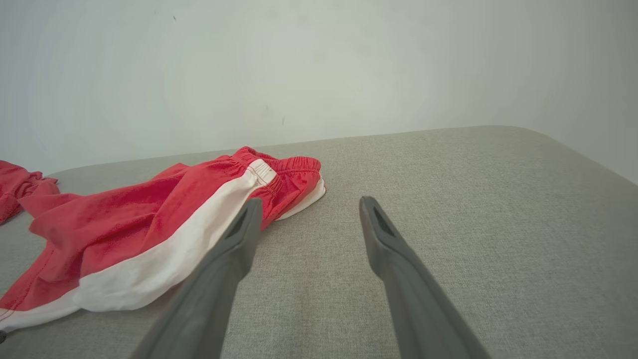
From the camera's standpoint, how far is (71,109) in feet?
2.072

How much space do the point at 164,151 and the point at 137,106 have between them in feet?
0.423

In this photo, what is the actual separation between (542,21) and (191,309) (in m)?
0.749

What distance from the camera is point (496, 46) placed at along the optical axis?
0.503 m

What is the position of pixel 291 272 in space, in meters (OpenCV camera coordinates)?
(-0.024, 0.060, 0.205)

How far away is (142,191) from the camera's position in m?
0.214

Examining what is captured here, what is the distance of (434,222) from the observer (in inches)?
9.20

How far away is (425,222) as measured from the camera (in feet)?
0.770

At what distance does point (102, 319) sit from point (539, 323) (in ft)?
1.069

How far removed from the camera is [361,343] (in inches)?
6.29

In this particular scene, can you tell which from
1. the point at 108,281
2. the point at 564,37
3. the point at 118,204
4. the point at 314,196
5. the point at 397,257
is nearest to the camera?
the point at 397,257

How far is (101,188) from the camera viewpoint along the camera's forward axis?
1.237 ft

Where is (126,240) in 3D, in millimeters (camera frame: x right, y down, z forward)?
(-153, 31, 189)

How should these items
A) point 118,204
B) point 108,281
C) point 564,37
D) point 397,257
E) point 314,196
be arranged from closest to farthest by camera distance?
point 397,257
point 108,281
point 118,204
point 314,196
point 564,37

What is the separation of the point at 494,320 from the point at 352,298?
9.5cm

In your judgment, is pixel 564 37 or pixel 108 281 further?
pixel 564 37

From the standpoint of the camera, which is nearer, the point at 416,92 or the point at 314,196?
the point at 314,196

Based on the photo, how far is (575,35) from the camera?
476 mm

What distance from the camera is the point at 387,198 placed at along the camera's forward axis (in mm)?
270

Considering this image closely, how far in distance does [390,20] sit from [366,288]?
546 millimetres

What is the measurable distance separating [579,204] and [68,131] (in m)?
1.096

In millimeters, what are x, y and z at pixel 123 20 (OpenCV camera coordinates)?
(-439, -403, 517)

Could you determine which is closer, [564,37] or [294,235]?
[294,235]
